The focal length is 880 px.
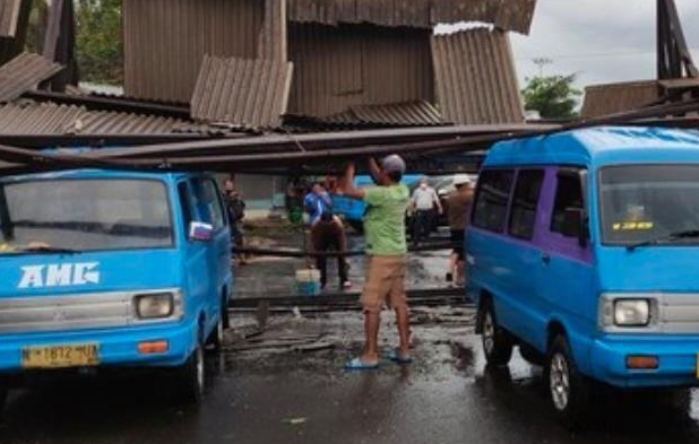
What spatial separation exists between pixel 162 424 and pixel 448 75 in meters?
7.21

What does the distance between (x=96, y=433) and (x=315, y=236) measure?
25.5 feet

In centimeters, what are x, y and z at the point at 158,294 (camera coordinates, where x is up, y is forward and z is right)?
(-52, 639, -137)

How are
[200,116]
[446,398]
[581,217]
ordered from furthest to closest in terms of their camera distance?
[200,116], [446,398], [581,217]

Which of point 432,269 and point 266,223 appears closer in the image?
point 432,269

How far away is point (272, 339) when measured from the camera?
9.89 metres

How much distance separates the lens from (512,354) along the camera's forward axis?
8.92m

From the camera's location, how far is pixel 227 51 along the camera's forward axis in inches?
486

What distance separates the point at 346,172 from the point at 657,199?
2.88 m

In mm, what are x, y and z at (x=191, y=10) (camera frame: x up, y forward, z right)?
(2891, 12132, -2156)

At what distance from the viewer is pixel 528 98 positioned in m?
53.3

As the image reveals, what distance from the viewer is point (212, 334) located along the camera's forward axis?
9.08m

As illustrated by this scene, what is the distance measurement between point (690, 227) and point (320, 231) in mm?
8446

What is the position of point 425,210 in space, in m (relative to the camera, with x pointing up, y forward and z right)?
(0.27, 21.21, 1.84)

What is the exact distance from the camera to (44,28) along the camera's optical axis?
12762mm

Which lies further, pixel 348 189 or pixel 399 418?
pixel 348 189

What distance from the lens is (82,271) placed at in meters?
6.38

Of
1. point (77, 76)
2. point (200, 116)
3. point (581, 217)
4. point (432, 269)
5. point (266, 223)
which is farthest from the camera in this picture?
point (266, 223)

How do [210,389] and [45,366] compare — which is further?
[210,389]

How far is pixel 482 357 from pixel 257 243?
14.6 metres

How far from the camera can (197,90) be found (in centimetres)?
1135

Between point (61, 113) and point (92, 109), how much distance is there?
622mm

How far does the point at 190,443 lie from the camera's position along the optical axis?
243 inches
